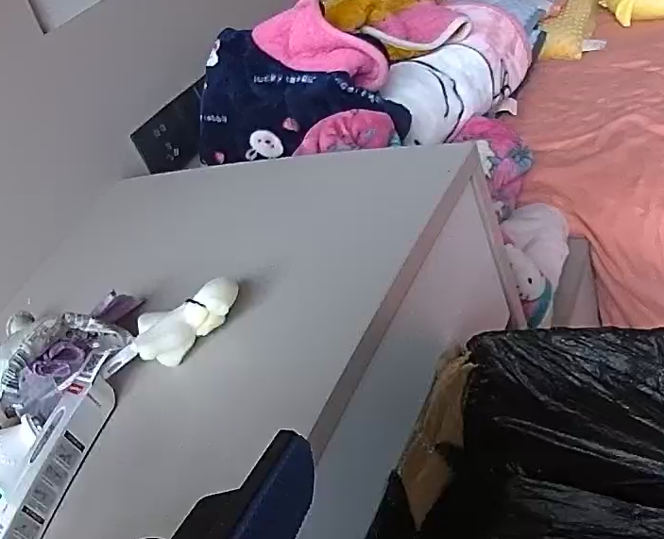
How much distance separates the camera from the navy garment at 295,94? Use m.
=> 0.669 meters
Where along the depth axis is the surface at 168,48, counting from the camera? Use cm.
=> 75.6 centimeters
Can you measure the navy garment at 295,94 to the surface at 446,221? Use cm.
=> 35.2 centimeters
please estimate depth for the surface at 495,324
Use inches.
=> 18.9 inches
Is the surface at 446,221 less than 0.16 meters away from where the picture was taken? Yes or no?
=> No
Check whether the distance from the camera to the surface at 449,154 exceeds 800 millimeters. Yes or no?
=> No
